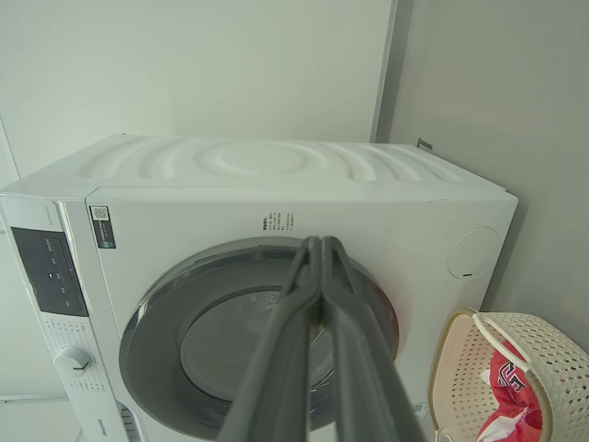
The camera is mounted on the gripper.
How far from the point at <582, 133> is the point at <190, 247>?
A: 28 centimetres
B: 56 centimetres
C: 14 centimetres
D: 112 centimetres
B

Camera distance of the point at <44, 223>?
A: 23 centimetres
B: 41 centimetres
B

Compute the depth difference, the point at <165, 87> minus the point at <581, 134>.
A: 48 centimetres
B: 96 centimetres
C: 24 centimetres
A

